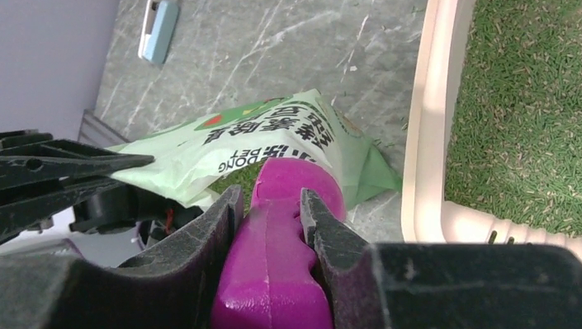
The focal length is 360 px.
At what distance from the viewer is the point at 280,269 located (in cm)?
8.3

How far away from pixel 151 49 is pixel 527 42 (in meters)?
0.521

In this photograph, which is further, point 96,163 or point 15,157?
point 96,163

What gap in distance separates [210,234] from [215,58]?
49.3 cm

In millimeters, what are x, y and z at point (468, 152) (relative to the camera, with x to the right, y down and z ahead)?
(174, -12, 351)

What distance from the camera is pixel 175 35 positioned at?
0.588m

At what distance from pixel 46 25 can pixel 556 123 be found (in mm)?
755

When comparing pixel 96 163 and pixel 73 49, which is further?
pixel 73 49

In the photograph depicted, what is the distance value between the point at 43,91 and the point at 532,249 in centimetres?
79.7

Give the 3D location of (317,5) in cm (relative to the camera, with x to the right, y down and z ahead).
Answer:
(3.4, -20.2, 44.7)

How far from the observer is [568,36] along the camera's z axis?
30.5 cm

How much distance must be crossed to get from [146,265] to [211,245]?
0.020 metres

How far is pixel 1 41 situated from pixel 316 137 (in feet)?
2.027

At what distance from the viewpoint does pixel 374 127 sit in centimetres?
41.3

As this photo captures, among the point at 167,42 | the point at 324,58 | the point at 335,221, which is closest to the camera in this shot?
the point at 335,221

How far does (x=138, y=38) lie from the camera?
0.641m

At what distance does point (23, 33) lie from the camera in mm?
587

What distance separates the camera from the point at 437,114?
0.257 m

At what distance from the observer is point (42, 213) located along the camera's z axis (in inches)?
9.14

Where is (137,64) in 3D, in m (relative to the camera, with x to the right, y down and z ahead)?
(-0.281, -0.183, 0.645)

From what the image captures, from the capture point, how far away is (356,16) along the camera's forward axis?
42.1cm

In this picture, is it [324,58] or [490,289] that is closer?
[490,289]

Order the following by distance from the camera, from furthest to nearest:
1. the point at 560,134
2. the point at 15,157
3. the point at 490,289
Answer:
the point at 560,134 > the point at 15,157 > the point at 490,289
